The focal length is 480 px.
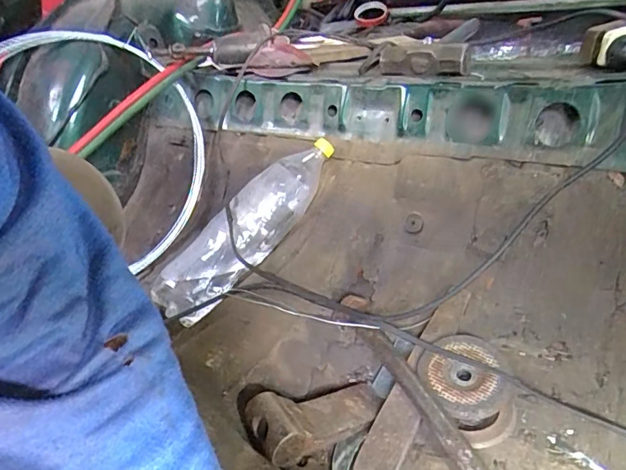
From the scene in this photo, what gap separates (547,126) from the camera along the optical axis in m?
0.591

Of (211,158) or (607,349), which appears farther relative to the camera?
(211,158)

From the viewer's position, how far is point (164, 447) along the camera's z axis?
182 mm

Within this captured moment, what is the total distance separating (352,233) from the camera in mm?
678

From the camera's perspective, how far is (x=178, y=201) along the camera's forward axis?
94.8cm

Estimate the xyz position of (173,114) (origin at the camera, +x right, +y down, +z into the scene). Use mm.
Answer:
(-286, -247, 1001)

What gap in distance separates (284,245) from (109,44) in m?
0.558

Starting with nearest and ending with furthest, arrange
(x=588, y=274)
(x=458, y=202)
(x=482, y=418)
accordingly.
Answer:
(x=482, y=418) < (x=588, y=274) < (x=458, y=202)

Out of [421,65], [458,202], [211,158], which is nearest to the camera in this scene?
[458,202]

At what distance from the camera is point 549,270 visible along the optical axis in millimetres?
575

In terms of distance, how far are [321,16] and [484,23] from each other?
521mm

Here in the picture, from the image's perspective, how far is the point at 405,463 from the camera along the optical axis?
0.470 m

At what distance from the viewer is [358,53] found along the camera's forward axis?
34.93 inches

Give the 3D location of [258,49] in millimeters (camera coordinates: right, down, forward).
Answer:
(-95, -324, 851)

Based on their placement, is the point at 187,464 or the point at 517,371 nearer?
the point at 187,464

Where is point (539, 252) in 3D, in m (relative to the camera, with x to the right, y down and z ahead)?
(0.277, 0.021, 0.587)

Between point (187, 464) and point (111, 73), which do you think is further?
point (111, 73)

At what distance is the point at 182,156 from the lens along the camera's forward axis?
0.958m

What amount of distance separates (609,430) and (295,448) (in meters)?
0.300

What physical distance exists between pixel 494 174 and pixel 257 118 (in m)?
0.433

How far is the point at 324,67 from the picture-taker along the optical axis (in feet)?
2.947

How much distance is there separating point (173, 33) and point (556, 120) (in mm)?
807

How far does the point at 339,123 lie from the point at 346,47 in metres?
0.204
